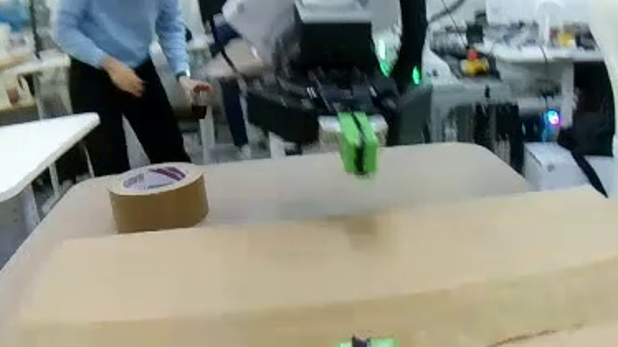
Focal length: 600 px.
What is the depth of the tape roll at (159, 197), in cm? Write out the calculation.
True size: about 10.7 cm
Edge pixels: (110, 203), (206, 192)
Size in the image = sqrt((206 - 110)^2 + (203 - 192)^2) = 97 px
Depth = focal length * true size / size in the image = 600 * 10.7 / 97 = 66.2 cm
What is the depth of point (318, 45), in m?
0.40
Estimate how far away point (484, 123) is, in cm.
239.4
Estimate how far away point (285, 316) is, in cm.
26.9
